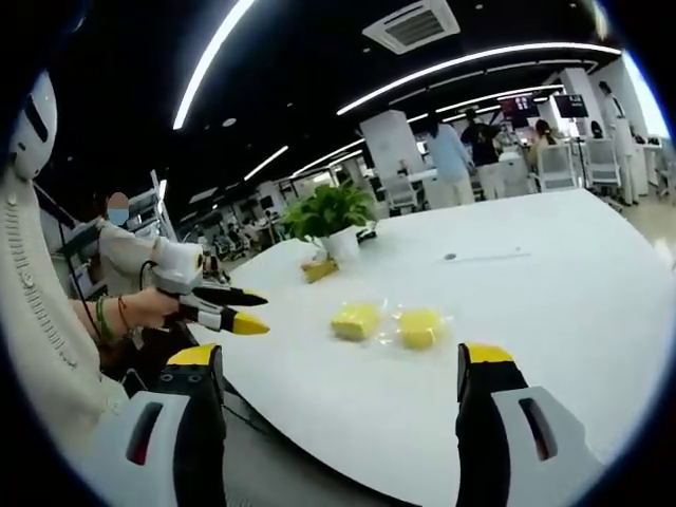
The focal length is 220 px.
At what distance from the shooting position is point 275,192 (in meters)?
5.60

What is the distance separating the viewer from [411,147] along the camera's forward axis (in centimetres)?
507.5

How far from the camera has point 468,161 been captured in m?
2.23

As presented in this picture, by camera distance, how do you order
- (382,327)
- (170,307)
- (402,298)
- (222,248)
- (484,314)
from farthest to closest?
(222,248)
(402,298)
(382,327)
(484,314)
(170,307)

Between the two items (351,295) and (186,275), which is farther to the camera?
(351,295)

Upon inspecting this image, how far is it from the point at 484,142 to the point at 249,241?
553.1 cm

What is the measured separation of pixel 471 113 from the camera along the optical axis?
208.1 centimetres

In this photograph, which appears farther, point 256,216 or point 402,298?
point 256,216

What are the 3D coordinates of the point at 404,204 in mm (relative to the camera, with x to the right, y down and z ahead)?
(1071, -761, 3552)

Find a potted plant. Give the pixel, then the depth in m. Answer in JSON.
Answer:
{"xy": [327, 217], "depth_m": 0.784}

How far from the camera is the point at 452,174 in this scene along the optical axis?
2.36m

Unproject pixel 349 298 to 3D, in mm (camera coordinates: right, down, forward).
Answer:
(27, 139, 630)

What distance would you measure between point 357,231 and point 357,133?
16.789 ft

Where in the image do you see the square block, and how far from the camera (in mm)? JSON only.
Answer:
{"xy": [355, 320], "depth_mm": 448}

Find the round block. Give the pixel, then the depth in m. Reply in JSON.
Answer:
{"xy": [419, 327], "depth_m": 0.358}

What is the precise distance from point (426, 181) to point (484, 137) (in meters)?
1.13

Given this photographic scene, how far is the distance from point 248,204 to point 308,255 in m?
5.03

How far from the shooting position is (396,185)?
355.6 centimetres

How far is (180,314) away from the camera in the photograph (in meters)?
0.25

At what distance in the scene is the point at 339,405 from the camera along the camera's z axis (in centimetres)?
29.8
